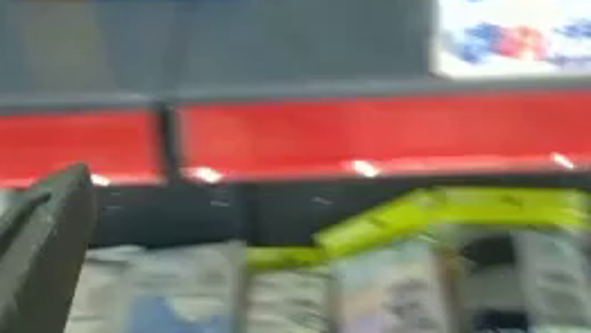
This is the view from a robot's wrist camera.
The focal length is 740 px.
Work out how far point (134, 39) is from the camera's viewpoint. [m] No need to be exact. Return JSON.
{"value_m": 0.45}

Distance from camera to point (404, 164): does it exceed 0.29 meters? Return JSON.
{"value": true}

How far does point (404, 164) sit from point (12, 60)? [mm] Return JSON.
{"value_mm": 233}

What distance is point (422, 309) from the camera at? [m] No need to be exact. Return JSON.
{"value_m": 0.70}

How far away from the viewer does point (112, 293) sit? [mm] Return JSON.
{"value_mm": 790}

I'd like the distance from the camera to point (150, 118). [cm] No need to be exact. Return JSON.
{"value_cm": 40}

